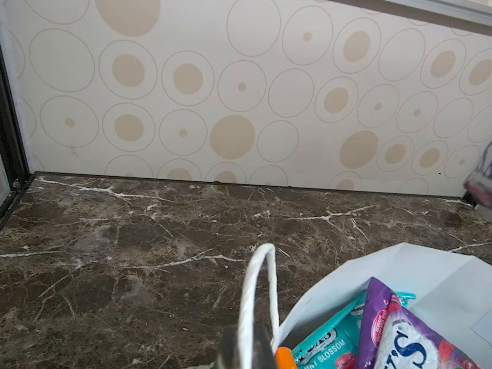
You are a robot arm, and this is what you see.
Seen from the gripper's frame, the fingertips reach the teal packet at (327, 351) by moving 6.1 cm to the right, 11.0 cm down and 7.0 cm forward.
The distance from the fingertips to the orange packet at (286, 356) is 10.9 cm.
